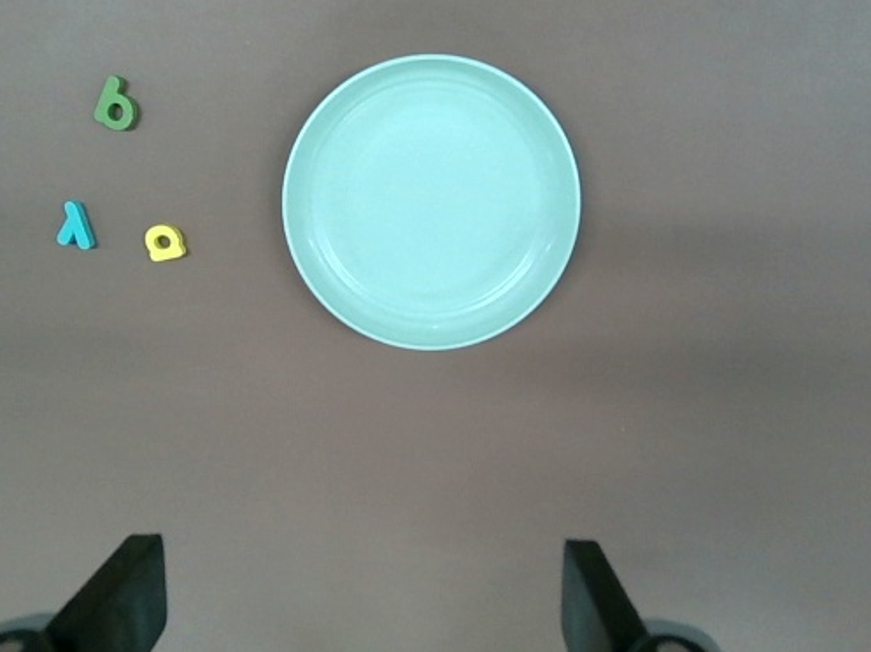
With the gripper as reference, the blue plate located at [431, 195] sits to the right.
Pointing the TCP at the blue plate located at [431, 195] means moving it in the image up.
